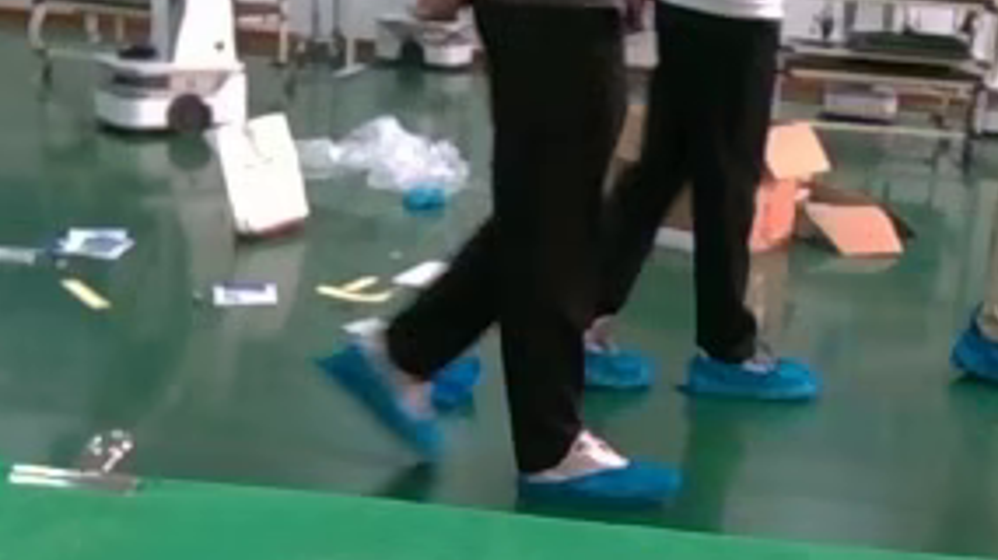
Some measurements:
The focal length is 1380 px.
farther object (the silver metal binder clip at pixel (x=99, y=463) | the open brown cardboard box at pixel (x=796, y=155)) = The open brown cardboard box.
